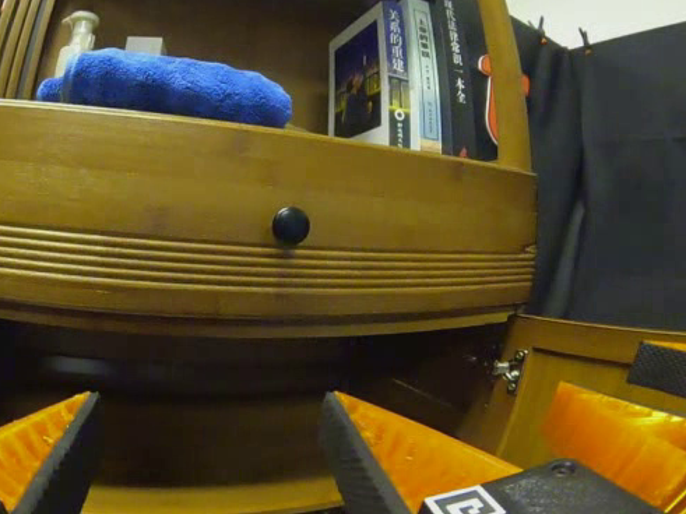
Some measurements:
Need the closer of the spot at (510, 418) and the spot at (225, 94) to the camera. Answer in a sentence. That's the spot at (225, 94).
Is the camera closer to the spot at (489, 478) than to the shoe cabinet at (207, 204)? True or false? True
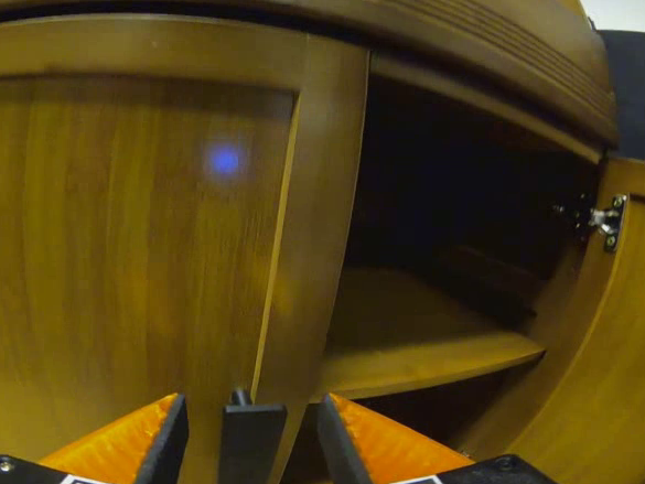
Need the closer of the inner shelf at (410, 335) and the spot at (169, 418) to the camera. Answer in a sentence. That's the spot at (169, 418).
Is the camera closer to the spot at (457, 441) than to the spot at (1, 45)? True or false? False
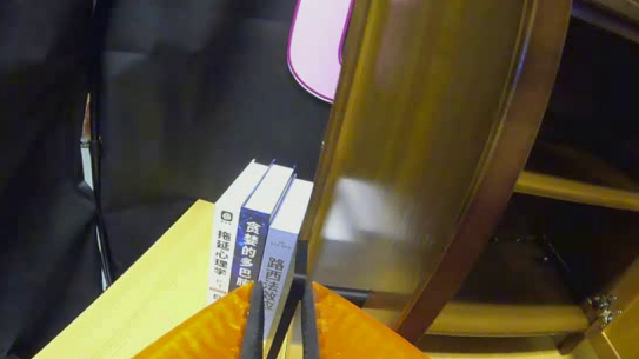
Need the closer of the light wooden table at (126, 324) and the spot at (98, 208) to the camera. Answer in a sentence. That's the light wooden table at (126, 324).
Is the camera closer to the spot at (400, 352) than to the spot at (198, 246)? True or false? True
